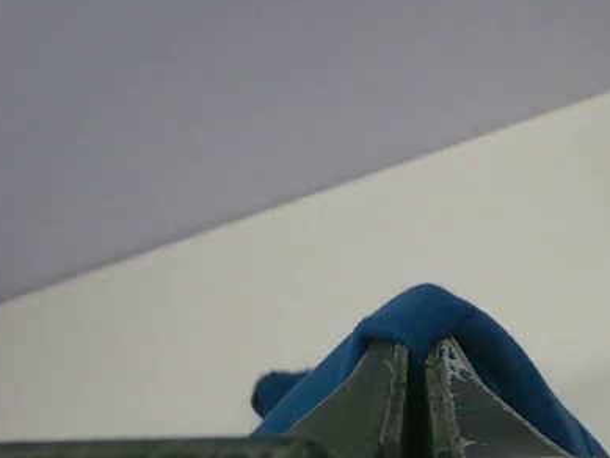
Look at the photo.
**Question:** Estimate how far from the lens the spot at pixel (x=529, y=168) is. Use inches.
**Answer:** 25.7

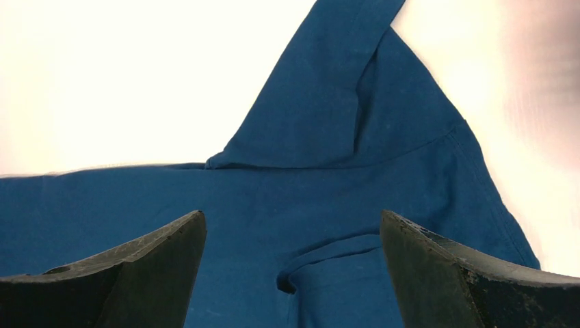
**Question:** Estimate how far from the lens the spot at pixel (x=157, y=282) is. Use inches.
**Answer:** 3.8

